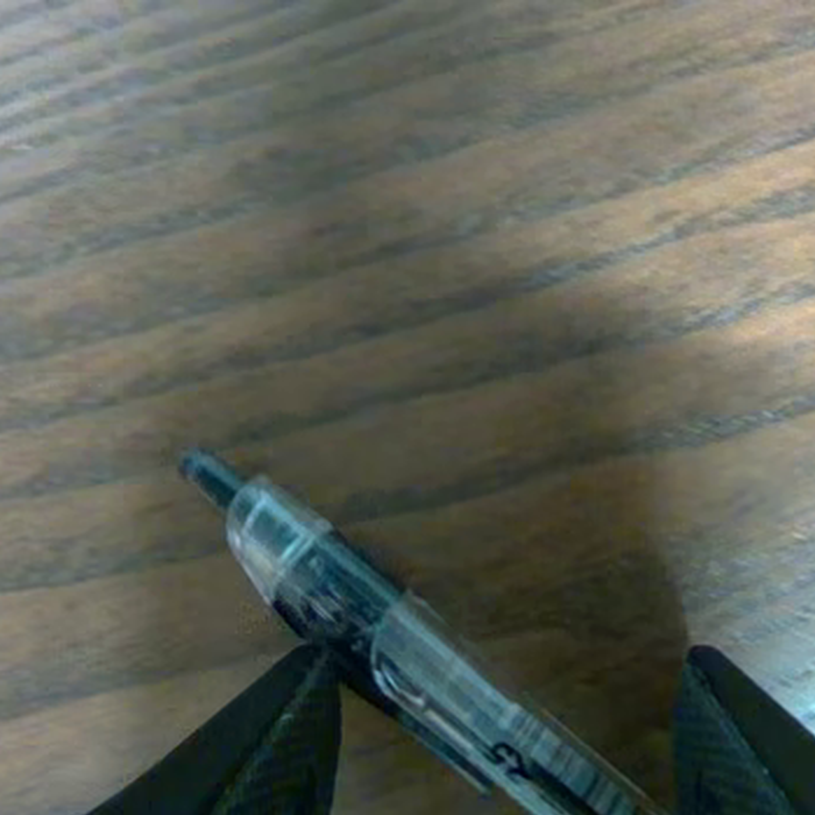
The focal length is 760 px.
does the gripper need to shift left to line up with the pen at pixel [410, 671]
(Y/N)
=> Y
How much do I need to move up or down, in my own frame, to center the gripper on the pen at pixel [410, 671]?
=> 0.005 m up
